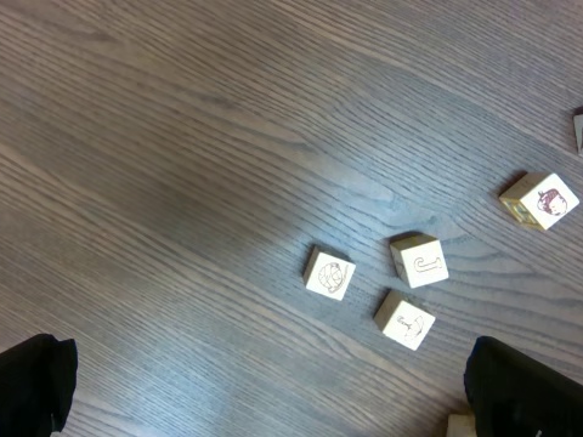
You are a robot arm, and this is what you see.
Would a hand coming straight in from the left edge of the frame pass the red drawing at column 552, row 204's horizontal position before reaching the small wooden cube at column 417, row 250's? -> No
If this image were projected onto a thin translucent screen, which side of the red drawing would the small wooden cube at column 417, row 250 seem to be on, right or left, to someone standing beside the projector? -> Left
